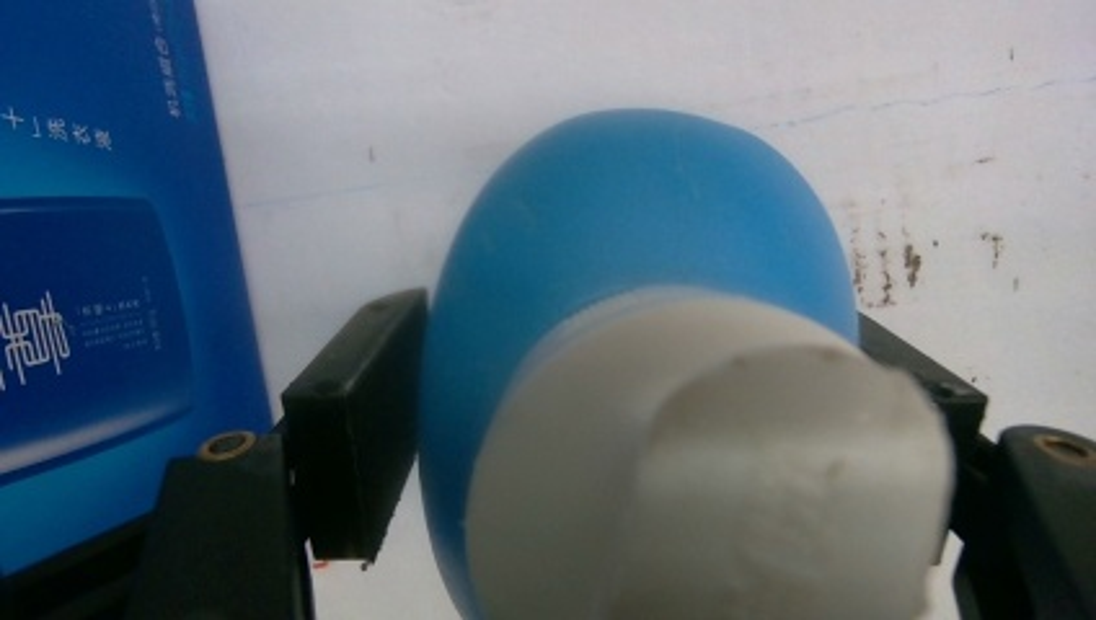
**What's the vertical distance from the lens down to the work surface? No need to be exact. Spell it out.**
two hundred twenty-three millimetres

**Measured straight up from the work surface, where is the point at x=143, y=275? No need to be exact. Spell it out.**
fifty-eight millimetres

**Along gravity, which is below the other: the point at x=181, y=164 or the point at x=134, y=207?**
the point at x=181, y=164

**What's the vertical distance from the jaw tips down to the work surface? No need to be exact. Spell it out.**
one hundred twelve millimetres

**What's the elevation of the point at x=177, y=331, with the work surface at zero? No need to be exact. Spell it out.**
forty-eight millimetres

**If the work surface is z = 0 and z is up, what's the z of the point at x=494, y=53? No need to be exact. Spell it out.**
zero millimetres

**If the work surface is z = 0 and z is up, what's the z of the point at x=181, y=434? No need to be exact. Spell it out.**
fifty-six millimetres

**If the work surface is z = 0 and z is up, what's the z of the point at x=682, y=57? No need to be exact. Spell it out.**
zero millimetres

